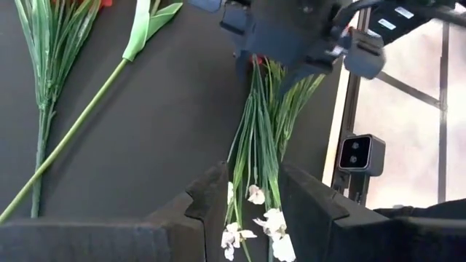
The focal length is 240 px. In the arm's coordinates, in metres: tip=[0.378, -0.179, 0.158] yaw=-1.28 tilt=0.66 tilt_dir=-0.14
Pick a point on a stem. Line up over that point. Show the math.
Stem: at (33, 180)
Spot straight below the gripper: (198, 184)
Gap right in the picture ≈ -0.151 m
Gap up in the picture ≈ 0.001 m
Picture right, in the arm's axes = (cos(yaw), sin(yaw)) = (cos(-1.28), sin(-1.28)) = (0.287, -0.958)
Picture up, in the arm's axes = (-sin(yaw), cos(yaw)) = (0.958, 0.287)
Move = gap right * picture right + gap up * picture up = -0.151 * (0.287, -0.958) + 0.001 * (0.958, 0.287) = (-0.042, 0.145) m
Target = tip + move = (0.378, -0.179) + (-0.042, 0.145) = (0.336, -0.034) m
Length of the move = sqrt((-0.042)^2 + 0.145^2) = 0.151 m
Already lined up (within 0.02 m)? 0.151 >= 0.02, so no
